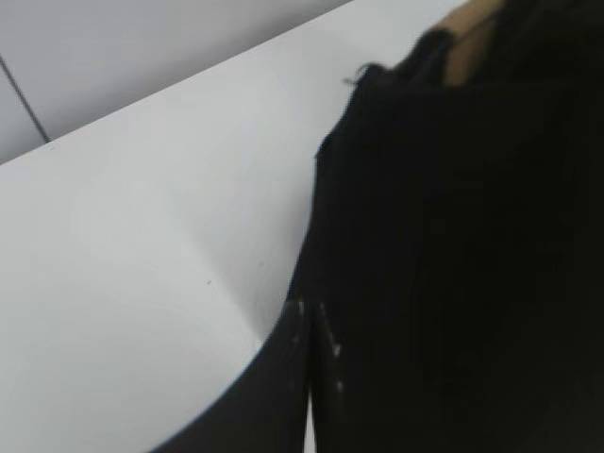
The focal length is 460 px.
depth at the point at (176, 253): 30 centimetres
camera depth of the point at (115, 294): 28 centimetres
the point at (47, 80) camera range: 35 centimetres
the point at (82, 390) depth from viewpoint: 25 centimetres
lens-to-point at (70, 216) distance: 32 centimetres
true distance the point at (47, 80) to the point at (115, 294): 18 centimetres
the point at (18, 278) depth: 29 centimetres
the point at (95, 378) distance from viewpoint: 25 centimetres
